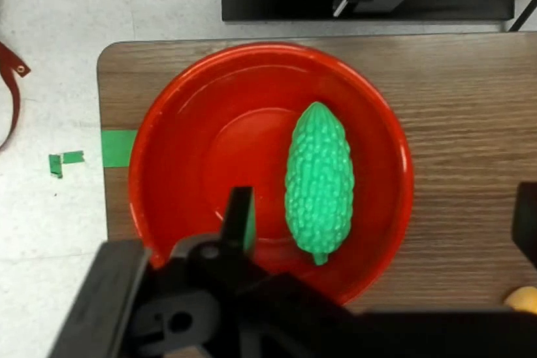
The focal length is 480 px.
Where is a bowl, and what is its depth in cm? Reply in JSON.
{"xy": [235, 130], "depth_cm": 31.6}
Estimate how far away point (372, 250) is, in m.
0.29
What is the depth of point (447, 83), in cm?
32.7
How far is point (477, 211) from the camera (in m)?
0.33
